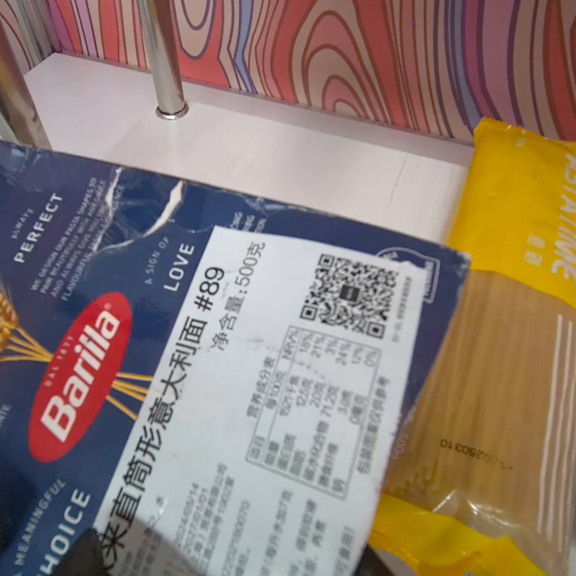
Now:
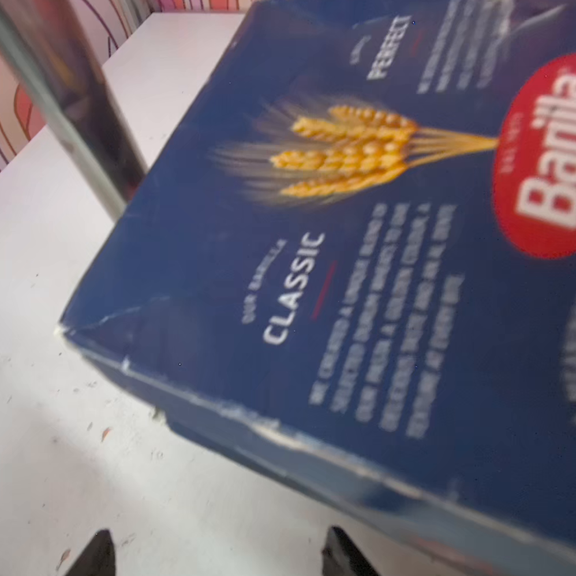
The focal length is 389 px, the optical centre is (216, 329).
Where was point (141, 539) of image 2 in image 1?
hidden
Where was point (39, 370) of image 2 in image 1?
out of view
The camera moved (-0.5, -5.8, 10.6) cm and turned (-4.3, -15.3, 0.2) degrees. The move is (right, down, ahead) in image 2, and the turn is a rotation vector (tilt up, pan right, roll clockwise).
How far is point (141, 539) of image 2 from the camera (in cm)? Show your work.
Same point in image 1: hidden, so can't triangulate
Depth: about 19.9 cm
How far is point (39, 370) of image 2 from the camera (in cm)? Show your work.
Same point in image 1: out of view, so can't triangulate
Depth: about 27.1 cm
